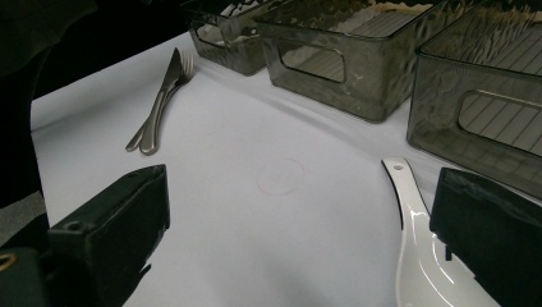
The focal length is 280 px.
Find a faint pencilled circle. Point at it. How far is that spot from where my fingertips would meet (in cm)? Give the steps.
Where the fingertips would meet: at (292, 169), depth ≈ 11.2 cm
Faint pencilled circle: at (281, 174), depth ≈ 22.7 cm
Ahead = object depth − fingertip depth = 22.7 − 11.2 = 11.5 cm
Right of the fingertips ≈ 0.0 cm
Down from the fingertips ≈ 1.1 cm
Distance = √(ahead² + right² + down²) = √(11.5² + 0.0² + 1.1²) = 11.6 cm
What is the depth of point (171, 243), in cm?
20.2
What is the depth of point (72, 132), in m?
0.36
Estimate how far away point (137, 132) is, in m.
0.32
